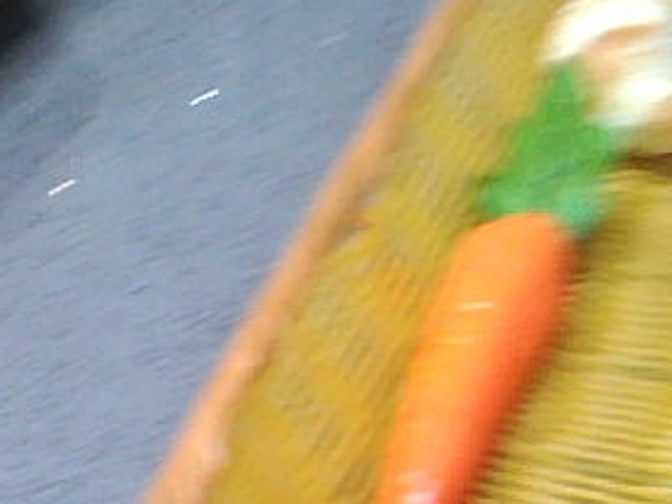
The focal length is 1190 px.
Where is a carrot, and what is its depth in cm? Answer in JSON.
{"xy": [488, 325], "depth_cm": 36.7}
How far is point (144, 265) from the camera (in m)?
0.465
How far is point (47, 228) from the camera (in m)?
0.486
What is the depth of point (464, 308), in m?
0.373
